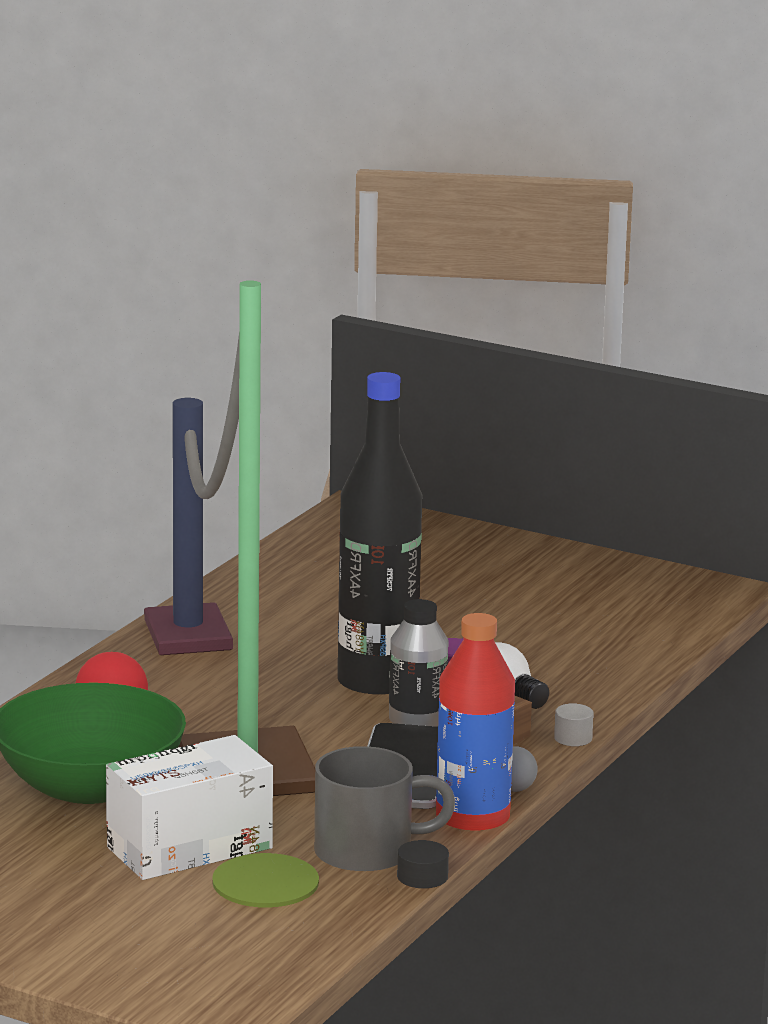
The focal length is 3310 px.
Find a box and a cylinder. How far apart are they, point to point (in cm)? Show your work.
Box: at (189, 806), depth ≈ 274.4 cm
Cylinder: at (573, 724), depth ≈ 299.3 cm
Offset across the image ≈ 33.7 cm
Depth offset = 299.3 - 274.4 = 24.9 cm
Straight-line distance = sqrt(offset across the image^2 + depth offset^2) = sqrt(33.7^2 + 24.9^2) = 41.9 cm
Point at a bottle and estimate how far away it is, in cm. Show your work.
Location: (476, 728)
Edges: (472, 829), (479, 613)
Apparent span = sqrt((479 - 472)^2 + (829 - 613)^2) = 216 px
True span ≈ 18.9 cm
Depth = focal length * true span / apparent span = 3310 * 18.9 / 216 = 289.6 cm
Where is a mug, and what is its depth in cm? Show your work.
Location: (369, 807)
Edges: (315, 807), (453, 810)
Apparent span = sqrt((453 - 315)^2 + (810 - 807)^2) = 138 px
True span ≈ 11.8 cm
Depth = focal length * true span / apparent span = 3310 * 11.8 / 138 = 283.0 cm
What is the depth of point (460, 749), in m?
2.817
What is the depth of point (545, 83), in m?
5.099
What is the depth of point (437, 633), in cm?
301.0
